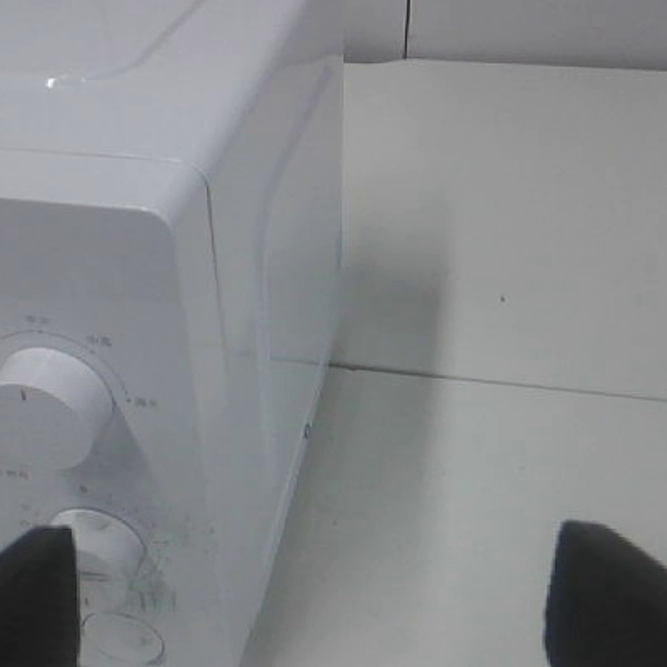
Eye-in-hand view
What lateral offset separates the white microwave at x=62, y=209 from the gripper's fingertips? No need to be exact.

67 millimeters left

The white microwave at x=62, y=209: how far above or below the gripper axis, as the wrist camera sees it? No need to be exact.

30 millimeters up

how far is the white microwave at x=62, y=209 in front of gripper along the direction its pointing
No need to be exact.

132 millimeters

